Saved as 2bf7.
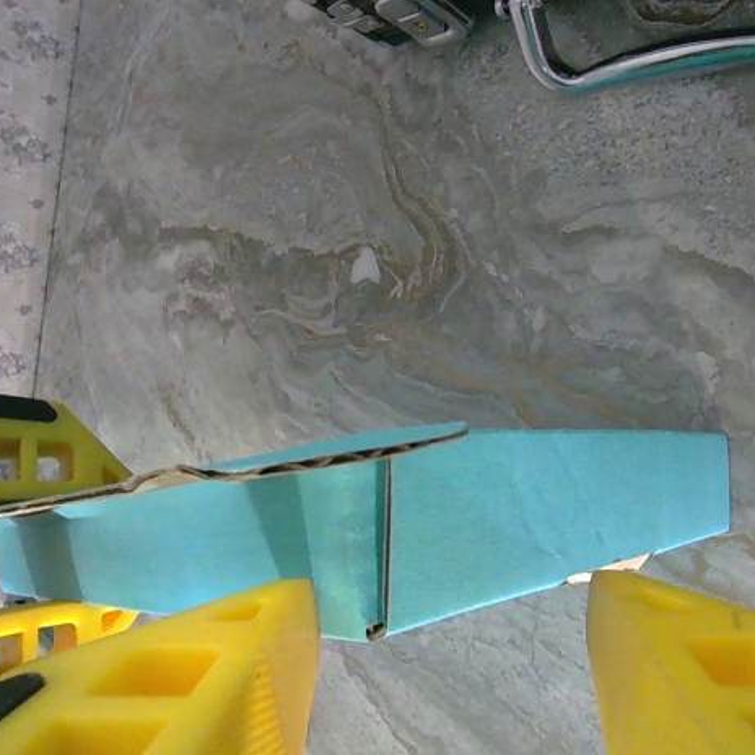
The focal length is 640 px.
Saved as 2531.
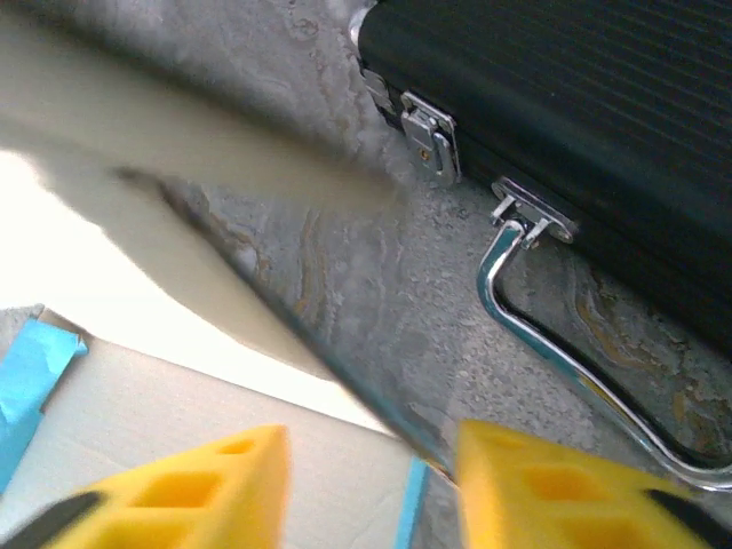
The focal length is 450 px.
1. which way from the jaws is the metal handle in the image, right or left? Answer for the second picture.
right
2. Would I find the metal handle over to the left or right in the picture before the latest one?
right
